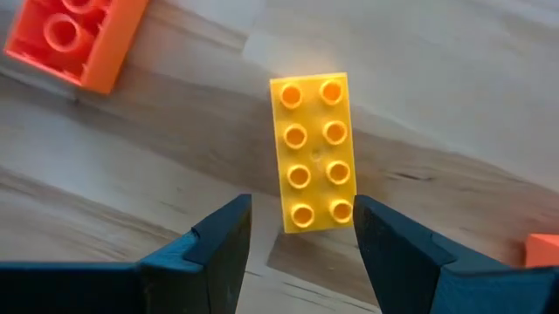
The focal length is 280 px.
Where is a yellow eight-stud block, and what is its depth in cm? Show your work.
Location: (314, 152)
Endpoints: (307, 75), (322, 230)
Size in pixels = sqrt((322 - 307)**2 + (230 - 75)**2) = 156 px
Physical size ~ 6.4 cm
Distance = focal length * physical size / size in pixels = 280 * 6.4 / 156 = 11.5 cm
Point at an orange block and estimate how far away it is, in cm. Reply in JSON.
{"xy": [74, 36], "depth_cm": 11.2}
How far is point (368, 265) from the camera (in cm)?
9.3
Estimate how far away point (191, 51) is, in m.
0.132
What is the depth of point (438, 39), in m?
0.135
